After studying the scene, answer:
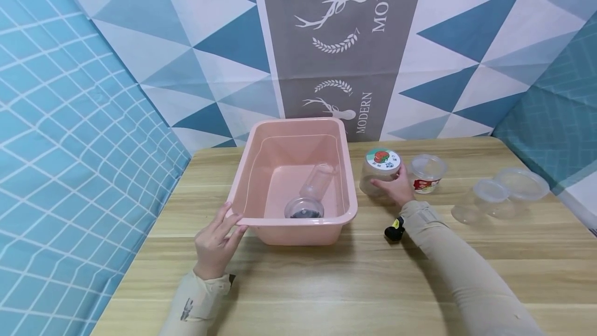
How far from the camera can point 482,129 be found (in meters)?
0.662

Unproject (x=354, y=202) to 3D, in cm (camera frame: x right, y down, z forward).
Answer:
(8.5, 6.5, 36.4)

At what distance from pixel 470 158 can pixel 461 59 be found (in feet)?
0.986

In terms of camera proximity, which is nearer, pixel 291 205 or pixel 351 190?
pixel 351 190

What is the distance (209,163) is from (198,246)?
436 millimetres

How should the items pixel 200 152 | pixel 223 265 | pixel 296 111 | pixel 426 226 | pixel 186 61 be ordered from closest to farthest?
pixel 223 265
pixel 426 226
pixel 186 61
pixel 296 111
pixel 200 152

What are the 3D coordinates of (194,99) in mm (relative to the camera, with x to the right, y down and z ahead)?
(-307, -212, 611)

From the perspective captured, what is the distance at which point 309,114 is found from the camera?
64.4 centimetres

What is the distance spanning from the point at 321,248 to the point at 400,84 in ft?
1.621

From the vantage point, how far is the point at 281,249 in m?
0.483

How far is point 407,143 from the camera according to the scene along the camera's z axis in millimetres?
691

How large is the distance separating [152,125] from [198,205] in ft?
0.947

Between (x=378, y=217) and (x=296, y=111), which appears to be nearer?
(x=378, y=217)

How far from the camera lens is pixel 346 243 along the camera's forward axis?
486 millimetres

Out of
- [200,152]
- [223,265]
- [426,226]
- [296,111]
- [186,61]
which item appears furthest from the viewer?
[200,152]

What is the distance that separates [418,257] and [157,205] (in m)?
0.661

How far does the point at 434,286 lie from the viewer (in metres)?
0.409

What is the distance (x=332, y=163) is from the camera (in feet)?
1.981

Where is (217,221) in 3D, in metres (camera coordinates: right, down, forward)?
(-0.139, 0.096, 0.350)

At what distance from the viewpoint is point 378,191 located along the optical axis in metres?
0.574

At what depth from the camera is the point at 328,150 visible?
0.596m

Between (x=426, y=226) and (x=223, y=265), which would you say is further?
(x=426, y=226)

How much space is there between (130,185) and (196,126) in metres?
0.373
